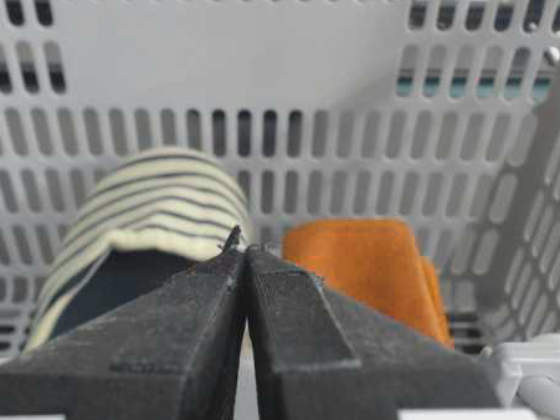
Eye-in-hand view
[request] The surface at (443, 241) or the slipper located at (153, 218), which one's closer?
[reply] That would be the slipper located at (153, 218).
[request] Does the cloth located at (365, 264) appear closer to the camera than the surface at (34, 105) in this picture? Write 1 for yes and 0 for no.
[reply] 1
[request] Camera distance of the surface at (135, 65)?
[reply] Depth: 48.0 cm.
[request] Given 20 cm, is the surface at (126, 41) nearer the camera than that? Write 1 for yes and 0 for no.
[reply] 0
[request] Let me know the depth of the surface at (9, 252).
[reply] About 56.8 cm.
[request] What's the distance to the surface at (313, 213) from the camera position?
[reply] 55.8 cm or so.
